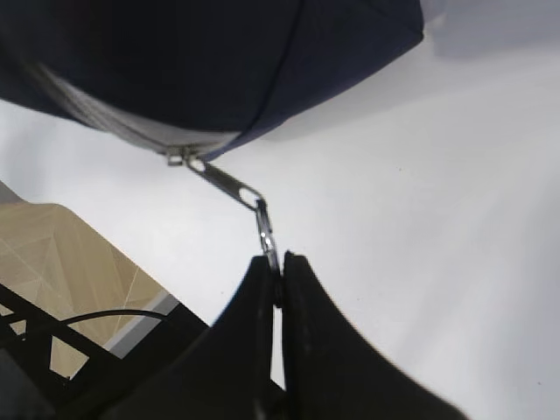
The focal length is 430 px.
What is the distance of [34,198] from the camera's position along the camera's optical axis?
36.1 cm

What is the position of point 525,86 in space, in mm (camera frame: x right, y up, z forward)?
(110, 49, 195)

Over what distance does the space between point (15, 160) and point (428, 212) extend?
33.5 centimetres

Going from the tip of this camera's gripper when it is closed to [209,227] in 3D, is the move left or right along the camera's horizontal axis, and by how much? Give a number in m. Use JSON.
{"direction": "left", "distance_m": 0.047}

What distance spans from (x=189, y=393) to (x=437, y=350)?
199mm

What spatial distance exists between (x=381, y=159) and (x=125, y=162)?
18.5 centimetres

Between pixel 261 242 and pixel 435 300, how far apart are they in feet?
0.34

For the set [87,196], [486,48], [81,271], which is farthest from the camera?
[81,271]

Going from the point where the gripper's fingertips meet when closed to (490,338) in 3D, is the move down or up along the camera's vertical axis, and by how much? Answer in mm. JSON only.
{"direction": "down", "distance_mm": 46}

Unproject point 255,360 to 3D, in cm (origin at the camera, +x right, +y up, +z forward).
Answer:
(-0.4, -2.7, 7.1)

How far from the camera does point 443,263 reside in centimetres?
22.0

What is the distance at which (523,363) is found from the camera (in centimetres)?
21.0

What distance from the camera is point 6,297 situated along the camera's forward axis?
532 mm

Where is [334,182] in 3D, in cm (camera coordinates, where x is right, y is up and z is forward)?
(3.0, 0.7, 24.2)

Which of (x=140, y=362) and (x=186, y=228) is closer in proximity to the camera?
(x=186, y=228)

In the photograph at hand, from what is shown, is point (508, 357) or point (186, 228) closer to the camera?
point (508, 357)

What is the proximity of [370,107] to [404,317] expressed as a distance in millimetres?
115

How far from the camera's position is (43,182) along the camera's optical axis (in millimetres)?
353

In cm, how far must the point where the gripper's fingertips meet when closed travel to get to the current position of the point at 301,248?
13.6

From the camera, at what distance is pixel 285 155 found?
0.832ft

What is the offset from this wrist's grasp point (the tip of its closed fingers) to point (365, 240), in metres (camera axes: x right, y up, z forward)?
(0.048, 0.000, 0.117)

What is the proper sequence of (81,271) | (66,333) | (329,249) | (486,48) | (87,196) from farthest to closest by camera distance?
(81,271), (66,333), (87,196), (329,249), (486,48)

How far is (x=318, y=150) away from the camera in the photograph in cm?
24.4

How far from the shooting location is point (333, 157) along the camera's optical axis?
0.788 feet

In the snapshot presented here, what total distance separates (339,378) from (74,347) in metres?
0.63

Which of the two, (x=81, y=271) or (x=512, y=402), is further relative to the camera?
(x=81, y=271)

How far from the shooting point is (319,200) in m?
0.25
